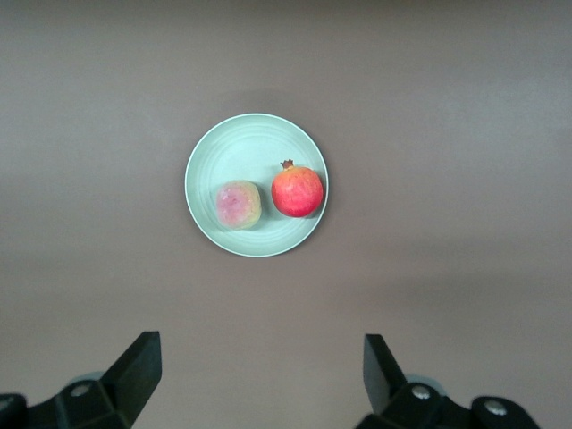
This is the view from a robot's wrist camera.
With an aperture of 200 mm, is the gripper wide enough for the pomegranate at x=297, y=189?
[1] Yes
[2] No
1
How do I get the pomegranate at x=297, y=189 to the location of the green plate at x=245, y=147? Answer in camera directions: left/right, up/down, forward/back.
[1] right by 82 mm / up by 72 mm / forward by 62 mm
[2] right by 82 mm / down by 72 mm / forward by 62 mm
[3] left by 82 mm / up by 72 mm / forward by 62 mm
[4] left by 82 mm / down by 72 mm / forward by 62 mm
3
